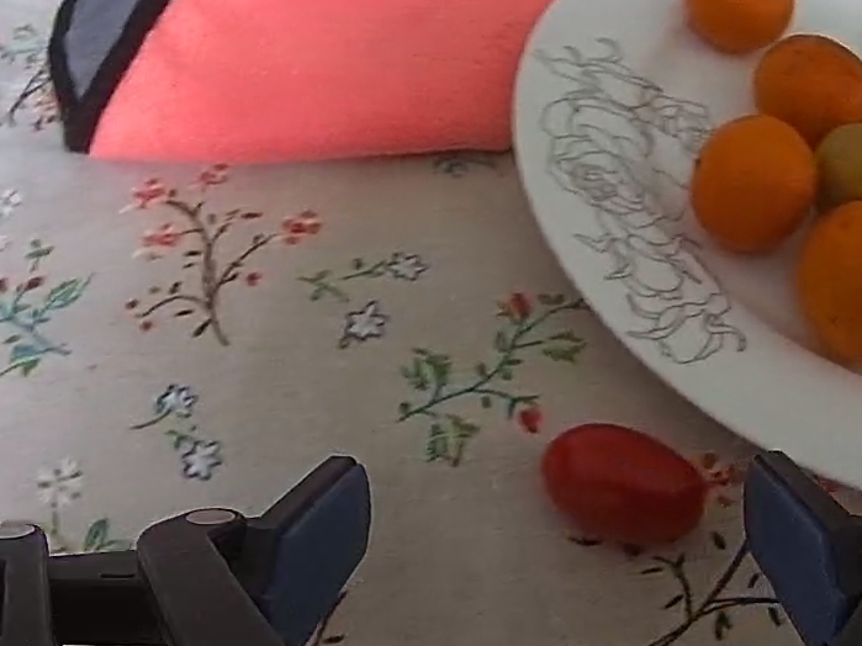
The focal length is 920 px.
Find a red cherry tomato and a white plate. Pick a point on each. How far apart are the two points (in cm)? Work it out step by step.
Red cherry tomato: at (614, 481), depth ≈ 16.5 cm
White plate: at (622, 91), depth ≈ 23.3 cm
Gap in the image plane ≈ 8.3 cm
Depth gap = 23.3 − 16.5 = 6.8 cm
Straight-line distance = √(gap in the image plane² + depth gap²) = √(8.3² + 6.8²) = 10.7 cm
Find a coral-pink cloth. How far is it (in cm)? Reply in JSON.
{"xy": [340, 20], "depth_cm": 23.7}
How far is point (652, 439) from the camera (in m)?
0.17
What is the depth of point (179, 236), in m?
0.22
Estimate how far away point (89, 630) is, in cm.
8.1
